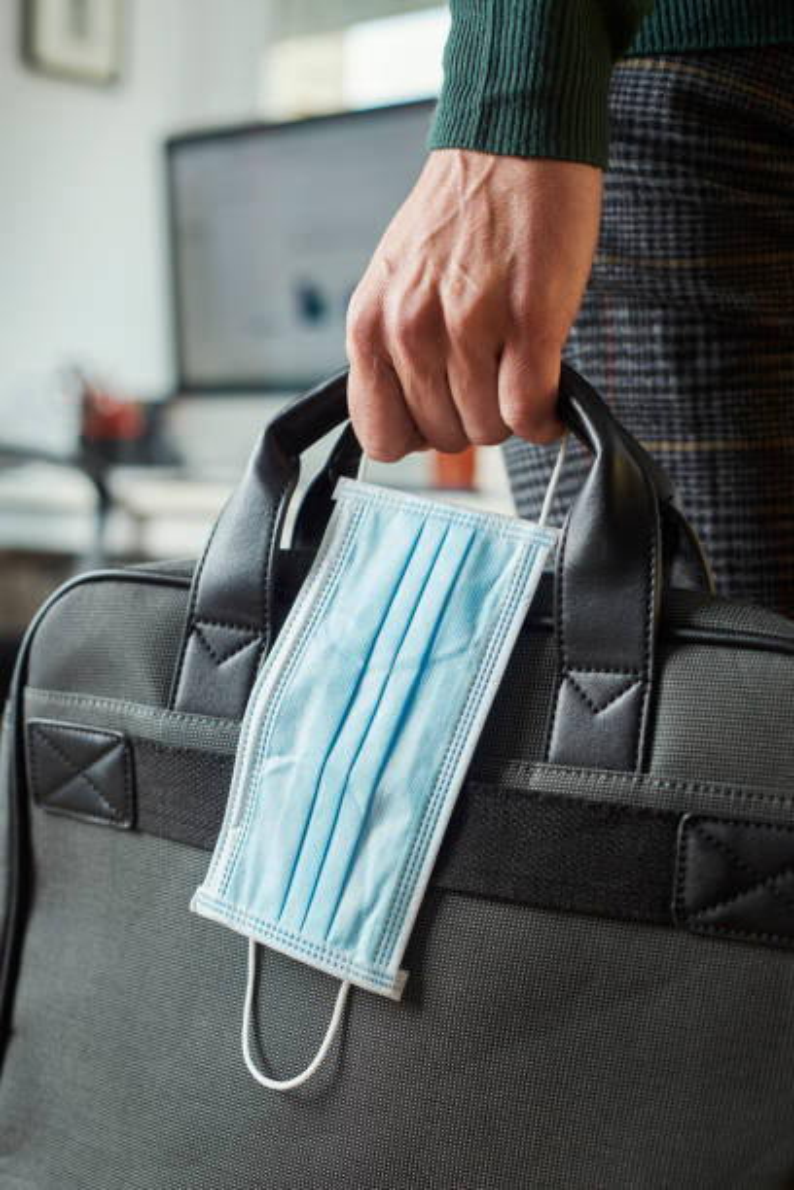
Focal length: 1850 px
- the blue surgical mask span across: 8.8 centimetres
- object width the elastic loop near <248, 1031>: 4.2 centimetres
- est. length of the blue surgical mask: 23.9 centimetres
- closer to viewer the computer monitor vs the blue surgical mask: the blue surgical mask
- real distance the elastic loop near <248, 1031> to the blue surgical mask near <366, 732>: 13.0 centimetres
